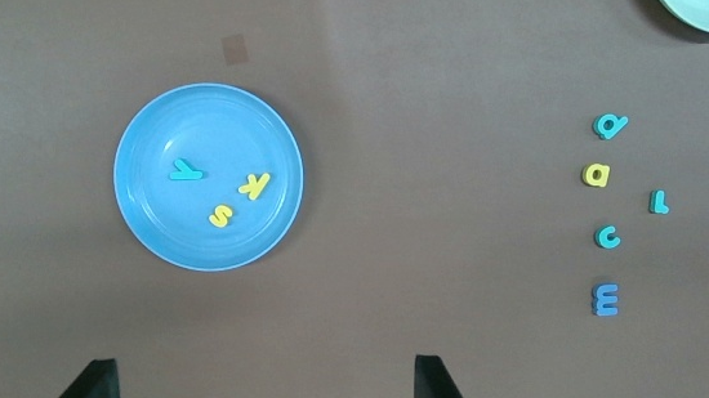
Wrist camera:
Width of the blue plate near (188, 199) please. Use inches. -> approximately 7.8 inches
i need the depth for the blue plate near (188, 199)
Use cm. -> approximately 54.2 centimetres
